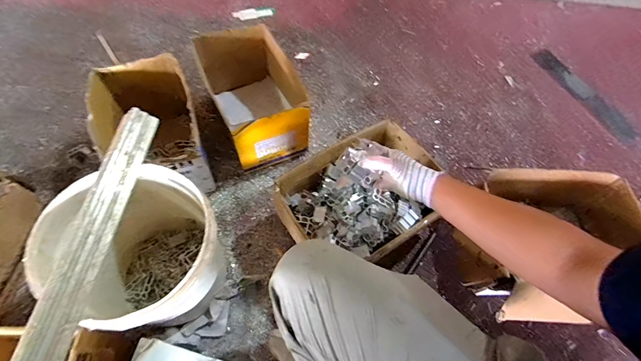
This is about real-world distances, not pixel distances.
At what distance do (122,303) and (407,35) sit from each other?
1.36 metres

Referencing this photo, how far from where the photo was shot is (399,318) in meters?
0.44

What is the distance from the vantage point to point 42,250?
574mm

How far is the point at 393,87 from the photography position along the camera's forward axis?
1.24 meters

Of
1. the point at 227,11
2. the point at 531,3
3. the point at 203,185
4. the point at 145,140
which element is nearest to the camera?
the point at 145,140

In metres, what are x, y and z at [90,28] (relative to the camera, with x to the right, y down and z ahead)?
(-0.917, -0.604, 1.300)

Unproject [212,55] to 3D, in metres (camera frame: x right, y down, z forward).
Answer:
(-0.335, -0.388, 1.012)

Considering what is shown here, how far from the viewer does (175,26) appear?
1322 millimetres

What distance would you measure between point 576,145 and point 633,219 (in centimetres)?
34.6

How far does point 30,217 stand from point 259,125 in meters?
0.60

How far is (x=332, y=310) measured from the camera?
0.45m

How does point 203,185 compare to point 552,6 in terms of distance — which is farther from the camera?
point 552,6

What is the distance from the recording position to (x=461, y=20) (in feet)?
4.66

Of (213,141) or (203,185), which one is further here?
(213,141)

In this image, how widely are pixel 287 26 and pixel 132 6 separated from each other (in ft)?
2.12

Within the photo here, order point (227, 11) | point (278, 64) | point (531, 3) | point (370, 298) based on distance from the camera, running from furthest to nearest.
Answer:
1. point (531, 3)
2. point (227, 11)
3. point (278, 64)
4. point (370, 298)

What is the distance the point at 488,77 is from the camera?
1299 millimetres

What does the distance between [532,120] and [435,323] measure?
105.3cm

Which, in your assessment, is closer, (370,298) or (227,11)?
(370,298)

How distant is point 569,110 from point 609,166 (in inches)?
9.57

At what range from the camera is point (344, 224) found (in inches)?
32.03

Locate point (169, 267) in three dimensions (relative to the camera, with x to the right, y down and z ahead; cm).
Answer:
(-39.0, 22.4, 84.2)

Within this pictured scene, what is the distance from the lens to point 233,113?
3.602ft
